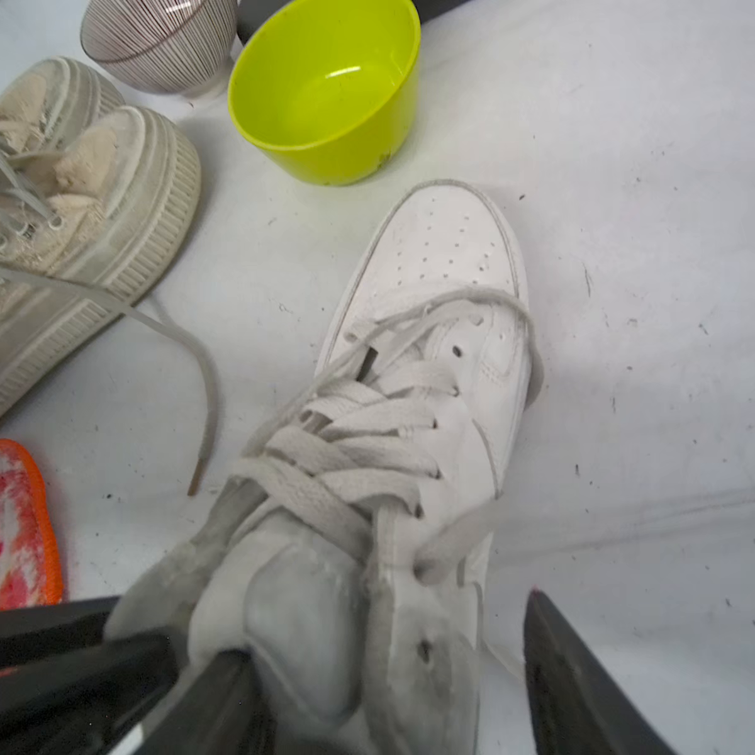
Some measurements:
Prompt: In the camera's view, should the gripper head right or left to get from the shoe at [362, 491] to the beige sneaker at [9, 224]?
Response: left

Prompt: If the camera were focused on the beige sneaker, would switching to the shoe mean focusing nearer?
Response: yes

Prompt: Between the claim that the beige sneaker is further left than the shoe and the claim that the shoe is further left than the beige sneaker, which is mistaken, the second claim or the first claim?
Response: the second claim

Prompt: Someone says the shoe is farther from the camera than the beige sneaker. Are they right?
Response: no

